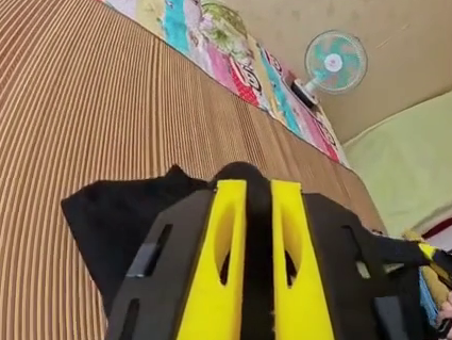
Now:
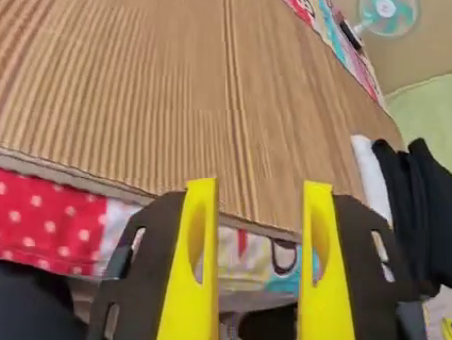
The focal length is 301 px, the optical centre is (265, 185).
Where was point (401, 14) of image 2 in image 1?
[349, 65]
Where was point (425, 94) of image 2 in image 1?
[386, 134]
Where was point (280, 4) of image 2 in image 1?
[218, 92]
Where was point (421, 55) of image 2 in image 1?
[376, 98]
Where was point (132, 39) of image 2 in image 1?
[42, 222]
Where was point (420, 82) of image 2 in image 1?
[379, 123]
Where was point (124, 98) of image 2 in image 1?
[43, 299]
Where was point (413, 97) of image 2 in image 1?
[374, 140]
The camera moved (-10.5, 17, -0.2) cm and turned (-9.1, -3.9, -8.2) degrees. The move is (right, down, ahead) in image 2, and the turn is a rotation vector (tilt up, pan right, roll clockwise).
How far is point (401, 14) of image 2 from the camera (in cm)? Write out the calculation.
In image 1: (349, 65)
Lens distortion: too large to triangulate
Depth by eye ~ 182.9 cm
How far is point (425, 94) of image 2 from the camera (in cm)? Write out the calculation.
In image 1: (386, 134)
Lens distortion: too large to triangulate
Depth by eye ~ 298.4 cm
